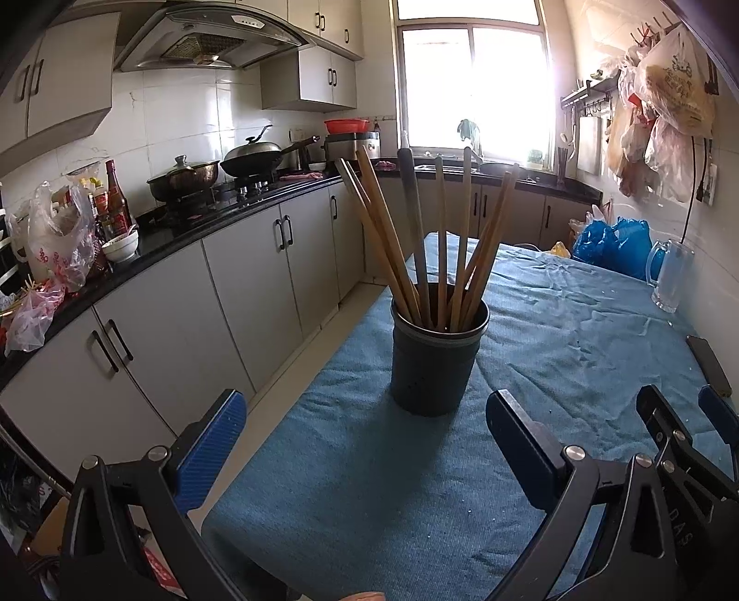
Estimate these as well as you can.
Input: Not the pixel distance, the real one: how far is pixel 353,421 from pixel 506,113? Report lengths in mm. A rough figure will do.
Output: About 2216 millimetres
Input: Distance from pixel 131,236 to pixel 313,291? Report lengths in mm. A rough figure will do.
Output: About 953 millimetres
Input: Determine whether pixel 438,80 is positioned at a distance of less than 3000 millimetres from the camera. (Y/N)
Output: Y
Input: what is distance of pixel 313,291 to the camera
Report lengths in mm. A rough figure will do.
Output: About 1413 millimetres
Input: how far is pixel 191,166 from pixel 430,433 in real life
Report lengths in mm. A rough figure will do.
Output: About 1066 millimetres
